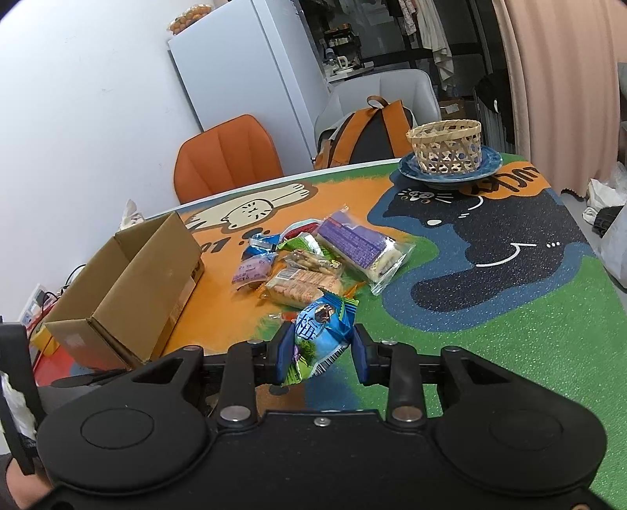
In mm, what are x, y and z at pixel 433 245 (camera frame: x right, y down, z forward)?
(120, -14, 301)

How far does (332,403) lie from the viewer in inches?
7.63

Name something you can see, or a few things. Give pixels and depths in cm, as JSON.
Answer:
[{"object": "blue plate", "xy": [492, 167], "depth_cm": 34.0}, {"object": "orange chair", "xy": [227, 157], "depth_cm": 117.5}, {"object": "white fridge", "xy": [243, 71], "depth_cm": 103.1}, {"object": "woven basket", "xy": [447, 147], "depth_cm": 33.9}, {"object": "backpack", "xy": [372, 130], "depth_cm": 79.8}]

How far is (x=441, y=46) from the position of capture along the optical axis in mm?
1776

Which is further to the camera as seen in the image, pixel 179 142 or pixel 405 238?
pixel 179 142

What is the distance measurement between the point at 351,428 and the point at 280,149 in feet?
4.267

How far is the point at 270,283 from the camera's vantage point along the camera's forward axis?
0.971ft

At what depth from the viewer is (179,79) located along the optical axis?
1107mm

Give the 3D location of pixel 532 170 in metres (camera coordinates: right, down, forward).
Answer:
(0.335, -0.141, 0.361)

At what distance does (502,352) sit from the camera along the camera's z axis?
0.177 metres

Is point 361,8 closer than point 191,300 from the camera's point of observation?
No

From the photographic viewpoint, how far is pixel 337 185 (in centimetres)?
51.1

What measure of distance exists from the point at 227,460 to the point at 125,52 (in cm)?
144.5

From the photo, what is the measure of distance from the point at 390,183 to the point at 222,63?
106.6cm

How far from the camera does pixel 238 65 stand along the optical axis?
1.015 metres

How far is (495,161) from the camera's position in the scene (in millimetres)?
353

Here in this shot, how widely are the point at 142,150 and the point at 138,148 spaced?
0.020 meters

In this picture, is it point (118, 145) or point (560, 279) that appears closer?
point (560, 279)
